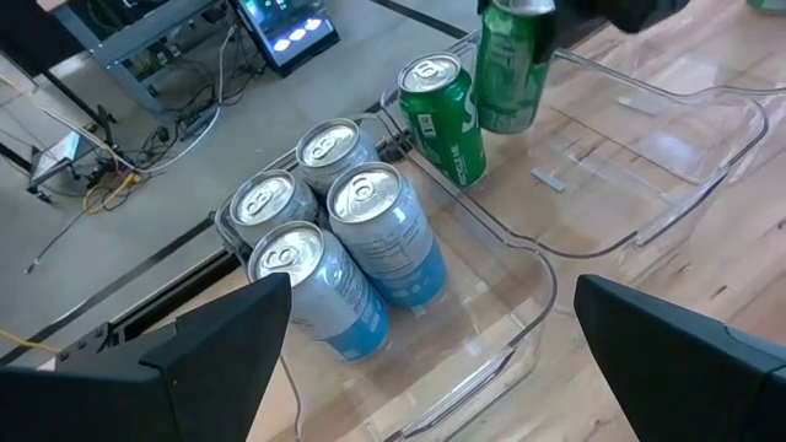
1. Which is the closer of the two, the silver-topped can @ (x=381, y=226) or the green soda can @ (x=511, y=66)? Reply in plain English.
Going with the silver-topped can.
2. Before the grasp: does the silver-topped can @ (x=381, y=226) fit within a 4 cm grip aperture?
no
